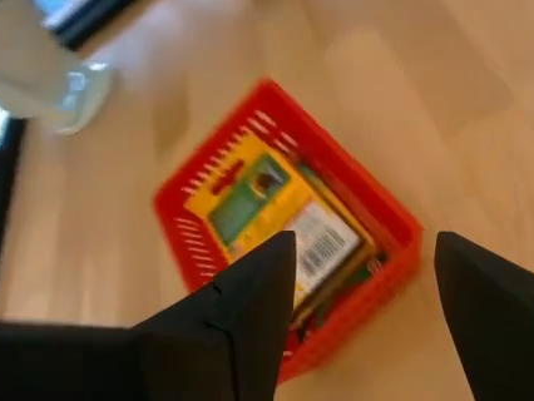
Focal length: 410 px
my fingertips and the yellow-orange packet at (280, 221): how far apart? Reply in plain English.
About 5.4 in from the yellow-orange packet at (280, 221).
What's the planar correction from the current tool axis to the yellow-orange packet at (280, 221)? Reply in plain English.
You'd move 1.5 in to the left and 2.0 in down.
